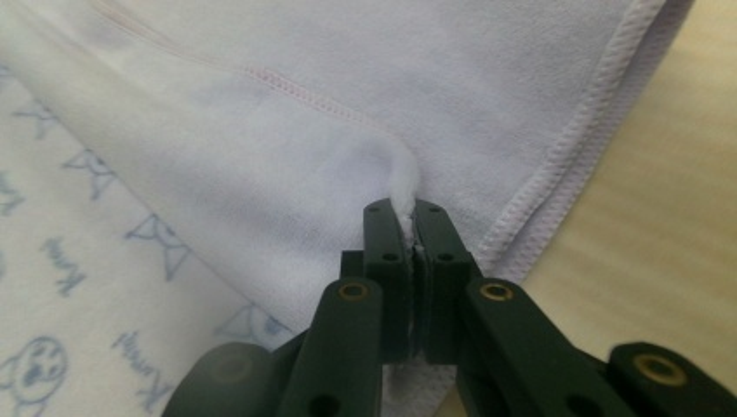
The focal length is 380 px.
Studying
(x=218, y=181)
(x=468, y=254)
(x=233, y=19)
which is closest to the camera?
(x=468, y=254)

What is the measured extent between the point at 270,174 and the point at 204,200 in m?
0.026

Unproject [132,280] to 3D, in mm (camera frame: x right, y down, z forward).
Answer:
(-79, 25, 127)

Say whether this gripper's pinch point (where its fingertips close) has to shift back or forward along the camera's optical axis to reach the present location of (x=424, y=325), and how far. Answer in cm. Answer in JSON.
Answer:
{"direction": "back", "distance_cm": 3.1}

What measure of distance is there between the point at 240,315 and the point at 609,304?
10.6 centimetres

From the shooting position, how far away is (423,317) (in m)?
0.083

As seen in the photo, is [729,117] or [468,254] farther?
[729,117]

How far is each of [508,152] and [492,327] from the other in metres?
0.074

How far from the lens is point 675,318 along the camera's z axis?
98mm

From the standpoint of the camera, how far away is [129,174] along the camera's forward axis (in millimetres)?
161

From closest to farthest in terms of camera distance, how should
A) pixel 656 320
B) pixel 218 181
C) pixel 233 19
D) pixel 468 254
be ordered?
pixel 468 254
pixel 656 320
pixel 218 181
pixel 233 19

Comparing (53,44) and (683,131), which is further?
(53,44)

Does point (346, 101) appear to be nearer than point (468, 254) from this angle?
No

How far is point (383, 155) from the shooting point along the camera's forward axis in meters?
0.133

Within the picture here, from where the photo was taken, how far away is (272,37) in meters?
0.176

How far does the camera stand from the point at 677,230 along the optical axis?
0.358ft

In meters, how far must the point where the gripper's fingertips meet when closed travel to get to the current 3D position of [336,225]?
0.019

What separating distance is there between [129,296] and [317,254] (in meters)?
0.064

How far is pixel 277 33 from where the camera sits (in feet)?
0.576

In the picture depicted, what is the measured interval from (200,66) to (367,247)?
0.478ft

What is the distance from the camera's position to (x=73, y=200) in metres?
0.161

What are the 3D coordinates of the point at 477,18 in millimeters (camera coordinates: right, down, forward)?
(43, -74, 147)

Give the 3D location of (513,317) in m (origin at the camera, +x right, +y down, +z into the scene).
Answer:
(0.024, 0.018, 0.063)

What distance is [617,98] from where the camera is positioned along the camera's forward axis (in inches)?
4.35

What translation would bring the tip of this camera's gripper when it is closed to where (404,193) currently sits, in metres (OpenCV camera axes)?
(0.002, -0.011, 0.003)

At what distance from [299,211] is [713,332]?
116mm

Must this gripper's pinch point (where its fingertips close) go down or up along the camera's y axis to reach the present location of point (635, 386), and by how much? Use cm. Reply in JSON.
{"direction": "down", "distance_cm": 1.8}
